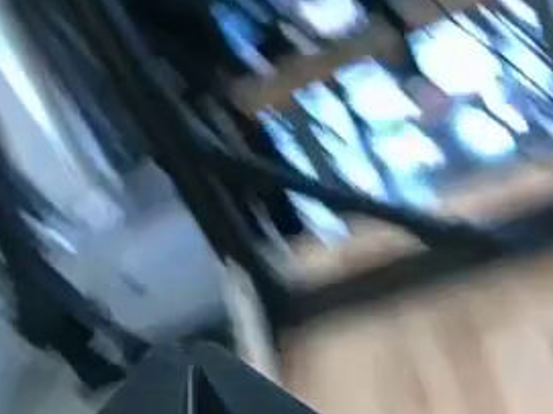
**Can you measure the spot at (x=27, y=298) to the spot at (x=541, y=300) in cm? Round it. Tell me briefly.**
Roughly 54 centimeters.

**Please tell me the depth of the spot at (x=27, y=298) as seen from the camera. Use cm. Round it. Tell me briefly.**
Looks like 75 centimeters.

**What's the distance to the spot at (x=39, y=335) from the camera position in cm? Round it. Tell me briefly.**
77 centimeters, roughly.

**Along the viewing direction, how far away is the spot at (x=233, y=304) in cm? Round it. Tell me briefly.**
Approximately 68 centimeters.

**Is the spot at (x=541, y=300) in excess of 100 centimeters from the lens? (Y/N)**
N

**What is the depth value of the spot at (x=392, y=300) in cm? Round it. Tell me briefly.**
I'd say 71 centimeters.

